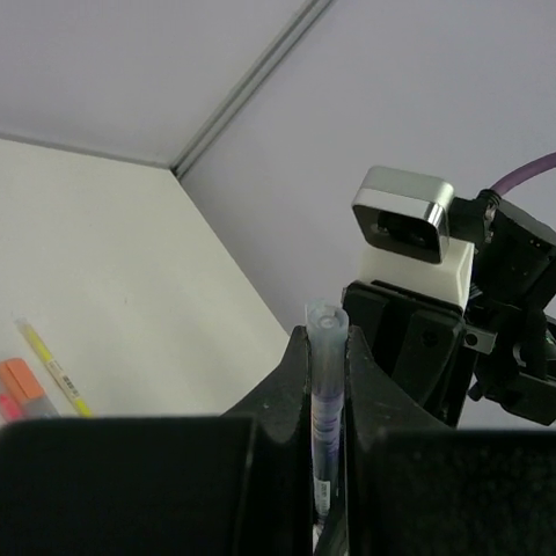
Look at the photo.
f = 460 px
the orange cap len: 0.04 m.
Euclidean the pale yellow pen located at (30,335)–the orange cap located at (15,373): 0.06 m.
